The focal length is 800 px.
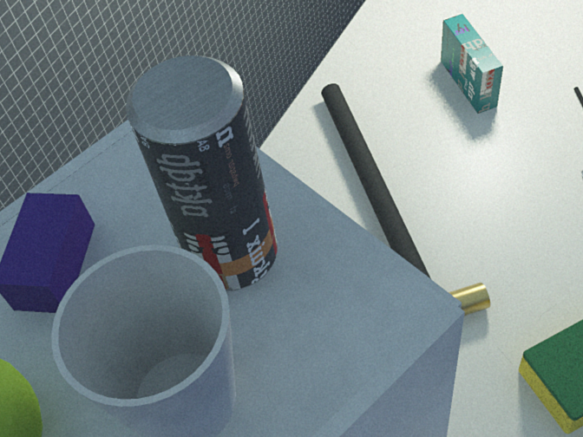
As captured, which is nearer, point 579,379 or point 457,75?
point 579,379

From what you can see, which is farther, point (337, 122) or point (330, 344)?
point (337, 122)

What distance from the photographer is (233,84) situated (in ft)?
1.16

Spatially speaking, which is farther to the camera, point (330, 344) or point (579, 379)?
point (579, 379)

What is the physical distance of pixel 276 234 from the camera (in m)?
0.47

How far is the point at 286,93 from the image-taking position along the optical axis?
161.8 cm

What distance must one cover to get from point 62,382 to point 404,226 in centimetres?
49.3

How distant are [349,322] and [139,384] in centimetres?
11.5

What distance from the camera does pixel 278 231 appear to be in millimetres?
468

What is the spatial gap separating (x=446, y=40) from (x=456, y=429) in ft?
1.55

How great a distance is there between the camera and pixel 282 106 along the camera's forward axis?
162.2 cm

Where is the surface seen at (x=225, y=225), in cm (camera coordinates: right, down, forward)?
(-3.2, 0.4, 39.4)

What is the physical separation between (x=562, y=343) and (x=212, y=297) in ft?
1.55

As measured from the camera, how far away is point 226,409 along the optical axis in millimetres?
389

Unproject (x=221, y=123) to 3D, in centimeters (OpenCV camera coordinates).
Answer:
(-3.0, -4.1, 34.4)

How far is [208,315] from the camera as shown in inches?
15.14

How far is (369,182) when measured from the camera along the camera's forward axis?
0.89 metres
